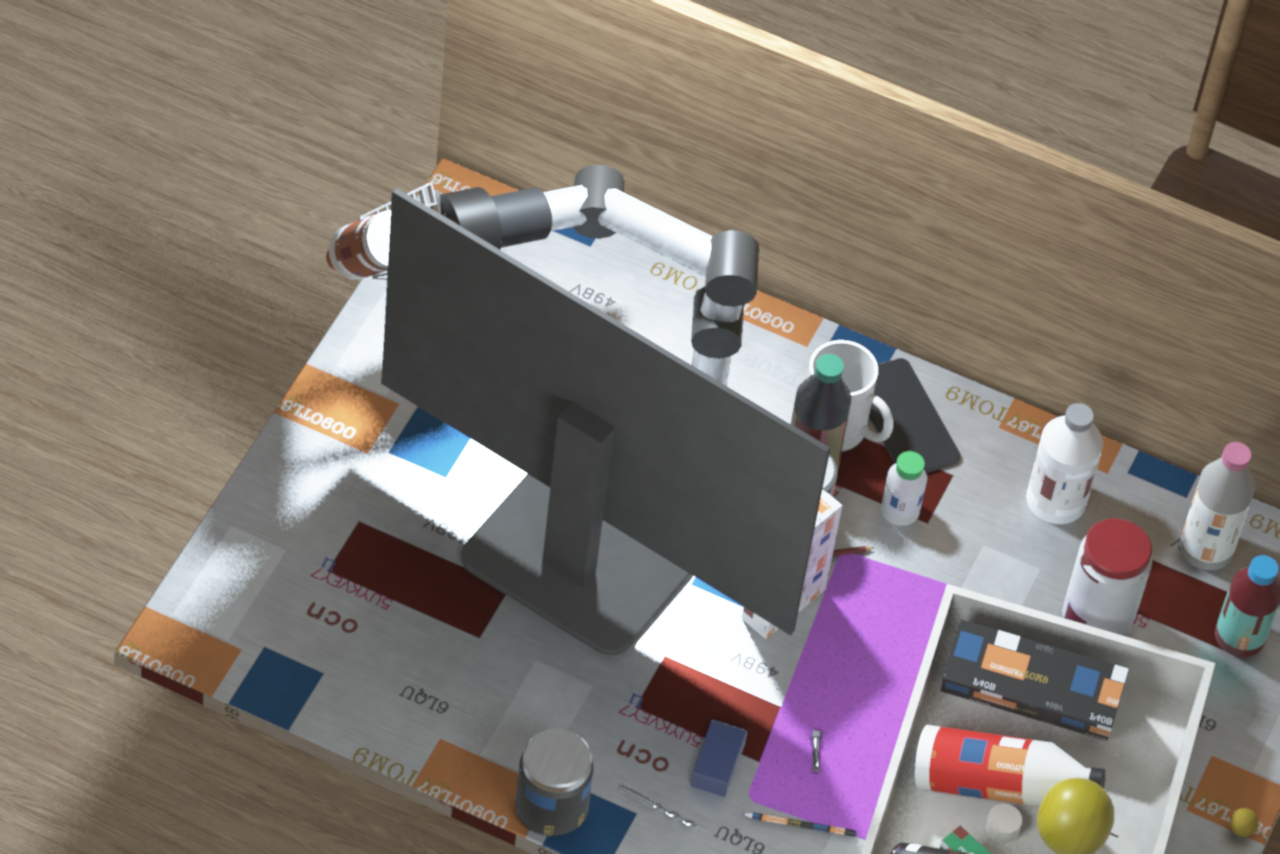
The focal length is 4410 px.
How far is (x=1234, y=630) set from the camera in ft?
15.780

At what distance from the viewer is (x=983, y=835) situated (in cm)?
467.7

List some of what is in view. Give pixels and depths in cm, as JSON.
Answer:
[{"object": "monitor", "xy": [594, 444], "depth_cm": 460.6}, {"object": "jar", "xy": [1109, 576], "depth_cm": 472.8}]

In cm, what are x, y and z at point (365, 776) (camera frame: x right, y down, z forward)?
(-29.2, 37.2, 468.9)

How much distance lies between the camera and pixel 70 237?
6.221m

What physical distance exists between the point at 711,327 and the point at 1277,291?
0.609 m

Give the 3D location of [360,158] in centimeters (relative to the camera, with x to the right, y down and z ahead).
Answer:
(-40.3, -38.7, 634.7)

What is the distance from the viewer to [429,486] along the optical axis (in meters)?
4.890

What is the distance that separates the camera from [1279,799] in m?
4.739

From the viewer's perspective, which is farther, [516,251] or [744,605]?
[516,251]

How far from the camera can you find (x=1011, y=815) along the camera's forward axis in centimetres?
467.0

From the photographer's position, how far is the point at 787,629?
467.7cm

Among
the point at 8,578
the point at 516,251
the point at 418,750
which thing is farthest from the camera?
the point at 8,578

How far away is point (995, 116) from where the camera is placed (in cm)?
649.1

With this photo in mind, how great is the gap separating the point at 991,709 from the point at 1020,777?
16.1cm

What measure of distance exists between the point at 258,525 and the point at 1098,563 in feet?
3.015

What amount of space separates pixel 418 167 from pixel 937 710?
1837 mm

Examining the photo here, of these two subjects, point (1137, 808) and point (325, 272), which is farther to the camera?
point (325, 272)
